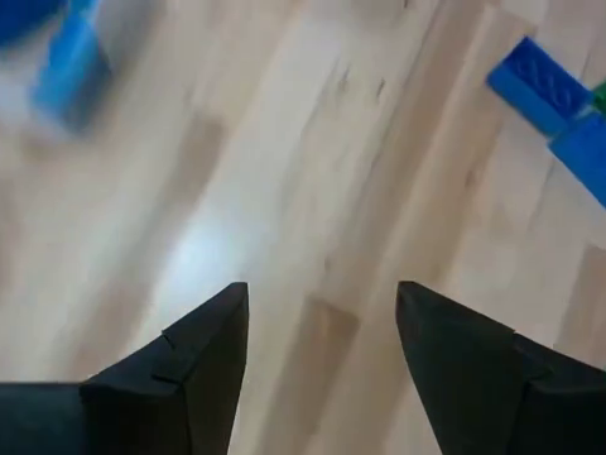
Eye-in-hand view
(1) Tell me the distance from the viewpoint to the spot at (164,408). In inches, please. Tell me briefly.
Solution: Somewhere near 2 in.
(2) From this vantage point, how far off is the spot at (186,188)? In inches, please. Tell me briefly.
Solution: Somewhere near 11 in.
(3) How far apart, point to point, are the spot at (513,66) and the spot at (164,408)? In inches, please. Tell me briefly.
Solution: About 13 in.
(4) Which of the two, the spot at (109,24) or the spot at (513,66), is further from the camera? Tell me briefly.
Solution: I'd go with the spot at (513,66).
